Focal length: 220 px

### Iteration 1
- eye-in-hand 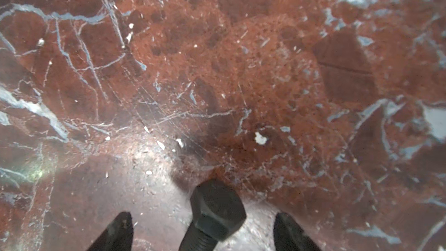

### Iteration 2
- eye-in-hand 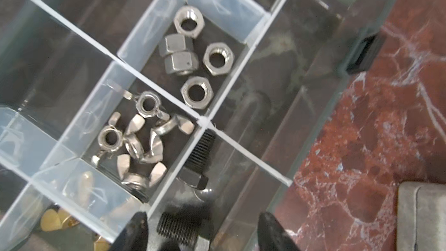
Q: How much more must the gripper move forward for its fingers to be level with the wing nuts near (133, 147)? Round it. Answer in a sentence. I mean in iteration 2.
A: The gripper's remaining advance to be level with the wing nuts near (133, 147) is 7 cm.
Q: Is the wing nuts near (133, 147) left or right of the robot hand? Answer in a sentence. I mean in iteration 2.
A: For alignment with the wing nuts near (133, 147), the direction of travel is left.
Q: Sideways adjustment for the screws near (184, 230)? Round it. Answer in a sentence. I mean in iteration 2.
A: The left/right displacement of the screws near (184, 230) relative to the tool tip is 1 cm left.
